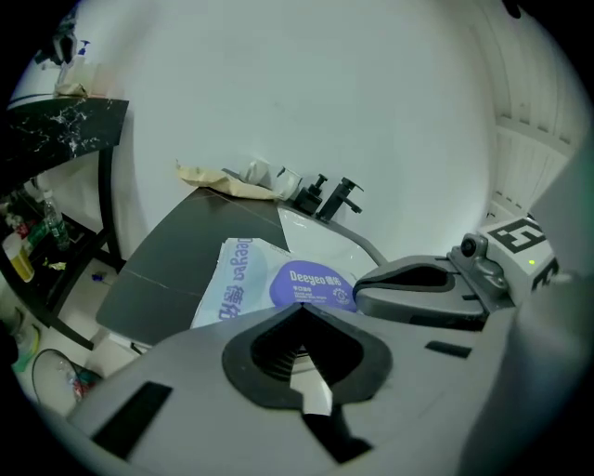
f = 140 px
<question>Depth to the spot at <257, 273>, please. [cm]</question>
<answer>12.6</answer>
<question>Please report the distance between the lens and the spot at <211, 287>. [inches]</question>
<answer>3.8</answer>
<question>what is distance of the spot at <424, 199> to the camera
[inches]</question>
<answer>28.4</answer>
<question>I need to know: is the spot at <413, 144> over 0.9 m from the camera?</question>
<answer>No</answer>
